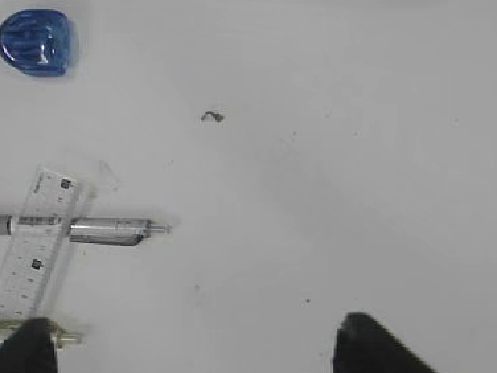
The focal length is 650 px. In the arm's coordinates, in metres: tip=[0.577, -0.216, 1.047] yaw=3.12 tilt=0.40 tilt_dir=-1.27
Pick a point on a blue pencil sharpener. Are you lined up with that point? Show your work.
Blue pencil sharpener: pixel (33, 39)
Where the gripper would land: (240, 220)
Gap right in the picture ≈ -0.120 m
Gap up in the picture ≈ 0.106 m
Picture right, in the arm's axes = (cos(yaw), sin(yaw)) = (cos(3.12), sin(3.12)) = (-1.000, 0.022)
Picture up, in the arm's axes = (-sin(yaw), cos(yaw)) = (-0.022, -1.000)
Move = gap right · picture right + gap up · picture up = -0.120 · (-1.000, 0.022) + 0.106 · (-0.022, -1.000) = (0.118, -0.109) m
Goal = tip + move = (0.577, -0.216) + (0.118, -0.109) = (0.695, -0.325) m
Distance to move = √(0.118² + (-0.109)²) = 0.161 m
Lined up (within 0.02 m)? 0.161 ≥ 0.02, so no
